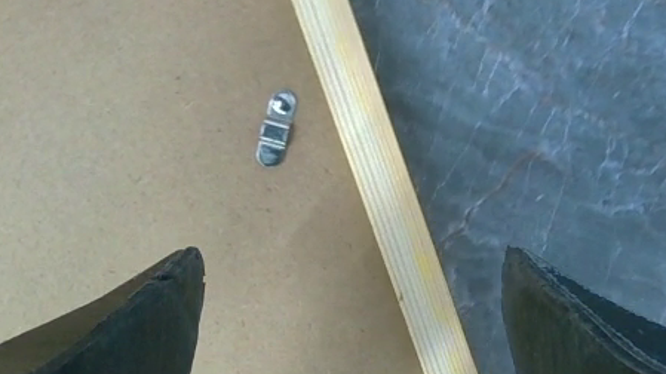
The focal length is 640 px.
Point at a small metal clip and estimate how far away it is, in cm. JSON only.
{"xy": [282, 107], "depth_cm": 19.6}
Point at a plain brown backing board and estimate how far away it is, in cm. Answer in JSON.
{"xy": [15, 37], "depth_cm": 19.8}
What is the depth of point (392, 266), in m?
0.191
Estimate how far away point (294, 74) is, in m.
0.196
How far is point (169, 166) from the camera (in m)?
0.199
